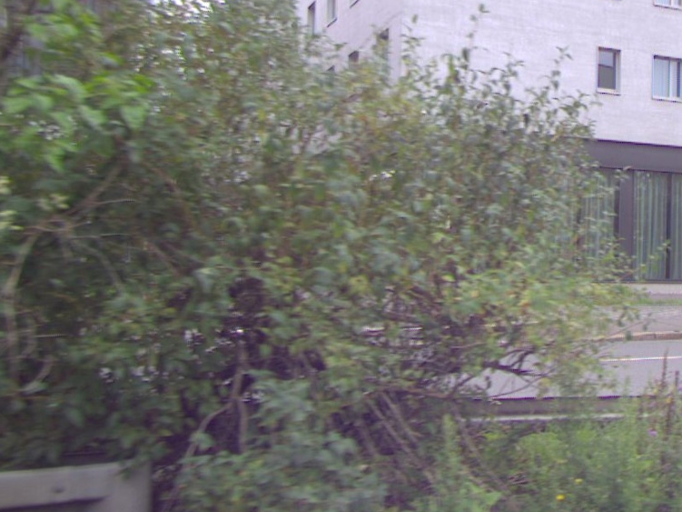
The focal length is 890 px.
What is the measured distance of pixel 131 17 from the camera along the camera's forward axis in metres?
3.53

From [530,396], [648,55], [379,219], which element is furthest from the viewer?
[648,55]

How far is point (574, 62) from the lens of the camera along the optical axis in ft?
93.3

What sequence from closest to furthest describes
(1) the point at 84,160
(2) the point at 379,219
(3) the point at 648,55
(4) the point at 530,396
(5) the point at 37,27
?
(1) the point at 84,160
(5) the point at 37,27
(2) the point at 379,219
(4) the point at 530,396
(3) the point at 648,55

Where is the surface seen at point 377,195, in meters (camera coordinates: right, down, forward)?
(0.17, -0.26, 3.93)

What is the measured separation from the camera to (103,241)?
10.7 feet

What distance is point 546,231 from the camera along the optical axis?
3.97 m

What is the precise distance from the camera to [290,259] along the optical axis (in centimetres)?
366

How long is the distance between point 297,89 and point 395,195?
1.93 ft

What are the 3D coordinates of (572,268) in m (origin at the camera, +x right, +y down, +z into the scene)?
(1.08, 0.06, 4.08)

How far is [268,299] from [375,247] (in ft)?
1.37

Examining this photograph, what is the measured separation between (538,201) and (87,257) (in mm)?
1836

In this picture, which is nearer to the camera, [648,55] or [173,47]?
[173,47]

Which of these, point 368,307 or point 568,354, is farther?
point 368,307

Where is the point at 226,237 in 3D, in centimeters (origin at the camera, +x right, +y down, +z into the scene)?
(-45, -7, 381)

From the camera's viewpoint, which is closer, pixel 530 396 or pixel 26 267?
pixel 26 267

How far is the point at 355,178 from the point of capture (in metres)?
3.55

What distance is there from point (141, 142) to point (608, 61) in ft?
93.5

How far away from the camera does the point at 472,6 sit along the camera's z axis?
4.06 metres

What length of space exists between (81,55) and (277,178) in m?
0.80

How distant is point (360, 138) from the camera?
3.45 m

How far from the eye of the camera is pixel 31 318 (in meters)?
3.25

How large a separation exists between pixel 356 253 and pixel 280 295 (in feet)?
1.55
